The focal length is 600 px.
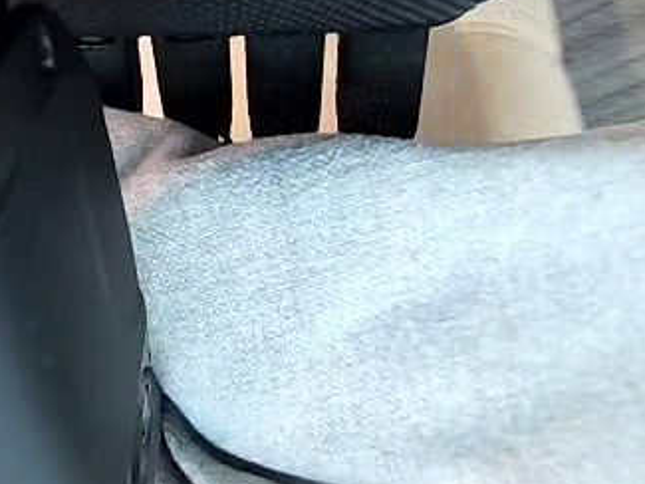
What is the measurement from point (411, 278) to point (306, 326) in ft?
0.06

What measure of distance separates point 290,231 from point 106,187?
2.9 centimetres

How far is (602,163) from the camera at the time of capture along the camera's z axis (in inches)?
3.90

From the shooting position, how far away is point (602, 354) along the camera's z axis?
0.329ft

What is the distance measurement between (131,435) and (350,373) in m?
0.03

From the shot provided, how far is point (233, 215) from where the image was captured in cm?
8.6

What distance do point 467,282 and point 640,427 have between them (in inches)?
1.35

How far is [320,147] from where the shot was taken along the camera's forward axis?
0.09 metres

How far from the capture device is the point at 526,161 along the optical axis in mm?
96

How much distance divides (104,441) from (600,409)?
7.3cm

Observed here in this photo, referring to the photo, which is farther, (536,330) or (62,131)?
(536,330)

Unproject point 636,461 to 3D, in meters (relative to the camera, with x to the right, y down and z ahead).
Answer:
(0.046, 0.032, 0.102)

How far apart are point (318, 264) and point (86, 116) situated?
0.04 meters

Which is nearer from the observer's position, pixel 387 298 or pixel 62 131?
pixel 62 131

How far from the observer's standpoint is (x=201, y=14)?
7.6 cm

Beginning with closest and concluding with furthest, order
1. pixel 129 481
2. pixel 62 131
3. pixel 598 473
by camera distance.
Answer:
pixel 62 131, pixel 129 481, pixel 598 473

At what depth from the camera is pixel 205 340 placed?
91 millimetres

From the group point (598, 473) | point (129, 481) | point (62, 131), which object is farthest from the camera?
point (598, 473)

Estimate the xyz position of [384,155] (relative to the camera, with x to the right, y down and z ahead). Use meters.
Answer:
(0.009, -0.013, 0.090)

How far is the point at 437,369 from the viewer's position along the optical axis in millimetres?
95

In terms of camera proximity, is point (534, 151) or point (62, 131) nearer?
point (62, 131)

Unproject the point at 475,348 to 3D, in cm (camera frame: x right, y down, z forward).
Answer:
(2.2, 1.5, 9.6)

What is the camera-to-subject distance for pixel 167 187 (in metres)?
0.09
